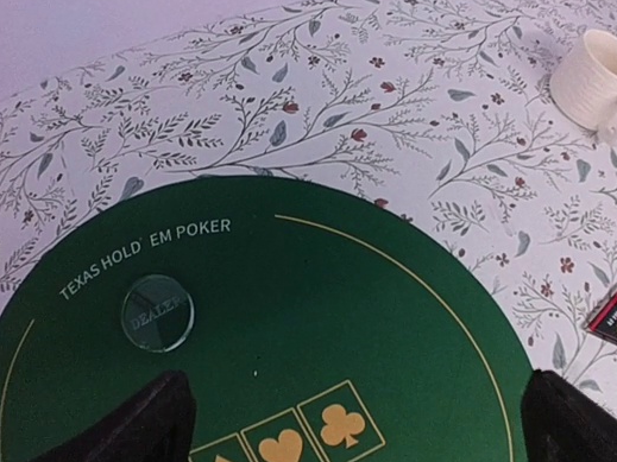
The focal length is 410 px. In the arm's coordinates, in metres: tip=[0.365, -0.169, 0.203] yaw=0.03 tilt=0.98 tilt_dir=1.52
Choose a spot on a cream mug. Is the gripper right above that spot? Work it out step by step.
Cream mug: at (596, 82)
Going straight down, the gripper lands at: (326, 404)
Offset right in the image ≈ 0.275 m
Offset up in the image ≈ 0.290 m
Image right, in the arm's axes = (cos(yaw), sin(yaw)) = (cos(0.03), sin(0.03)) = (1.000, 0.030)
Image up, in the arm's axes = (-sin(yaw), cos(yaw)) = (-0.030, 1.000)
Move = offset right × image right + offset up × image up = 0.275 × (1.000, 0.030) + 0.290 × (-0.030, 1.000) = (0.266, 0.298) m
New position = tip + move = (0.365, -0.169) + (0.266, 0.298) = (0.631, 0.129) m
Distance to move = √(0.266² + 0.298²) = 0.399 m
Lined up (within 0.02 m)? 0.399 ≥ 0.02, so no
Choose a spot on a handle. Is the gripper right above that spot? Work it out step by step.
Handle: at (615, 130)
Going straight down, the gripper lands at: (326, 404)
Offset right in the image ≈ 0.310 m
Offset up in the image ≈ 0.254 m
Image right, in the arm's axes = (cos(yaw), sin(yaw)) = (cos(0.03), sin(0.03)) = (1.000, 0.030)
Image up, in the arm's axes = (-sin(yaw), cos(yaw)) = (-0.030, 1.000)
Move = offset right × image right + offset up × image up = 0.310 × (1.000, 0.030) + 0.254 × (-0.030, 1.000) = (0.302, 0.263) m
New position = tip + move = (0.365, -0.169) + (0.302, 0.263) = (0.667, 0.094) m
Distance to move = √(0.302² + 0.263²) = 0.400 m
Lined up (within 0.02 m)? 0.400 ≥ 0.02, so no
